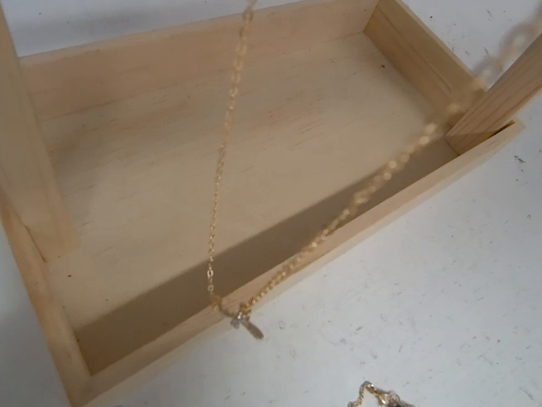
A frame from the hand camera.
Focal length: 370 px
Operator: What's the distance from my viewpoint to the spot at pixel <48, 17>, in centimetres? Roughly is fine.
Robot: 25
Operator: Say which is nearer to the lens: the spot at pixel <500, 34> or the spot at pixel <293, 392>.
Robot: spot at pixel <293, 392>
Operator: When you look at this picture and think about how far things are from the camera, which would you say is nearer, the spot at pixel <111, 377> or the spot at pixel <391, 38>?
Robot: spot at pixel <111, 377>
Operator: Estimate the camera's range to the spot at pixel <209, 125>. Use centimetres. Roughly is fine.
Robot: 23
